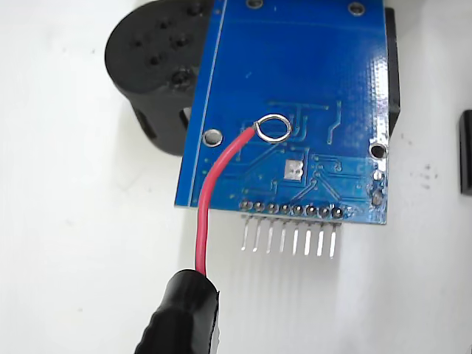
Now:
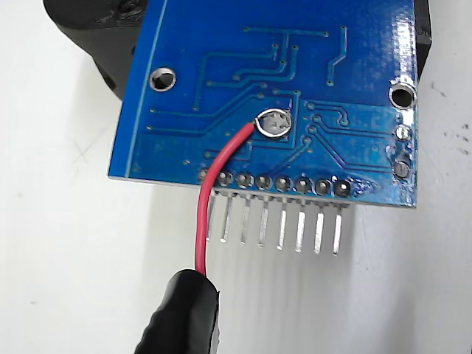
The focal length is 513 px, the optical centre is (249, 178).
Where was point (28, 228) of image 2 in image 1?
[80, 248]
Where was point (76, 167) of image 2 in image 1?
[121, 199]
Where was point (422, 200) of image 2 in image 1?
[393, 222]
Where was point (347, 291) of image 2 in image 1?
[338, 292]
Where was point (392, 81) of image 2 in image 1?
[371, 140]
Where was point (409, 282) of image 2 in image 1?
[384, 284]
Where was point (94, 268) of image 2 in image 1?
[140, 279]
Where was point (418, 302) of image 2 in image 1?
[391, 299]
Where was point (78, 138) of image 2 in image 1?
[122, 176]
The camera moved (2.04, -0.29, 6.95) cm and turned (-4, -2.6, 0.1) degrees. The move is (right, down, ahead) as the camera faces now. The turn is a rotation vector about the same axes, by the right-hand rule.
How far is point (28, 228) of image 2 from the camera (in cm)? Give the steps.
Same point in image 1: (80, 248)
Lens distortion: too large to triangulate
Depth by eye ≈ 23.0 cm
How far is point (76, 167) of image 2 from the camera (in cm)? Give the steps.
Same point in image 1: (121, 199)
Lens distortion: too large to triangulate
Depth by eye ≈ 23.4 cm
